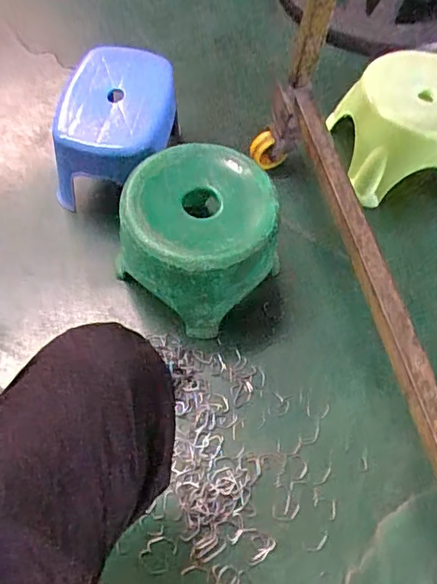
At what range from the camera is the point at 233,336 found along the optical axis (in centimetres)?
78.1

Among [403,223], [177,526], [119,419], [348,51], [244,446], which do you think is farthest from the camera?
[348,51]

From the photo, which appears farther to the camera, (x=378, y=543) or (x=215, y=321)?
(x=215, y=321)

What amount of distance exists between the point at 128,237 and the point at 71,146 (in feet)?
0.617

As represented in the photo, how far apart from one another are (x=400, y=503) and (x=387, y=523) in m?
0.032

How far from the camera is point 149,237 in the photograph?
2.189 ft

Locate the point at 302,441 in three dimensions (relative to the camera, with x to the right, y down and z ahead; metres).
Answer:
(0.114, 0.202, 0.705)

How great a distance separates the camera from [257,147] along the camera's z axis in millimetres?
959

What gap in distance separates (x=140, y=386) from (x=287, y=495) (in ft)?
1.172

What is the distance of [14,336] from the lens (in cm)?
73.4

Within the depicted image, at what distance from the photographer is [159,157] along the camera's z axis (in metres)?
0.729

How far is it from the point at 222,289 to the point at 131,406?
32.0cm

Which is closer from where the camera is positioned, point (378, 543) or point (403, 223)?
point (378, 543)

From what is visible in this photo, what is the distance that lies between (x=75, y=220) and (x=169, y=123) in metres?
0.308

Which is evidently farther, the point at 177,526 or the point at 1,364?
the point at 1,364

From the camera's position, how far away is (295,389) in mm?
739

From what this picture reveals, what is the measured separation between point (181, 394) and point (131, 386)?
0.330 m

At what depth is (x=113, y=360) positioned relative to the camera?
401mm

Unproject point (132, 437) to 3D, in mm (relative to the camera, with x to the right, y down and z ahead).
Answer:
(-66, 112, 397)

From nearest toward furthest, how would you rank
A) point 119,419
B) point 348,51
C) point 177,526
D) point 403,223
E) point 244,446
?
1. point 119,419
2. point 177,526
3. point 244,446
4. point 403,223
5. point 348,51

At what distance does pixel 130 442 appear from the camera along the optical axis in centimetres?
39.7

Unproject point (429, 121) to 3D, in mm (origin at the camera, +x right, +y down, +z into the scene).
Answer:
(379, -306, 959)

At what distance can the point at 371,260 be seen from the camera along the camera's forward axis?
27.15 inches
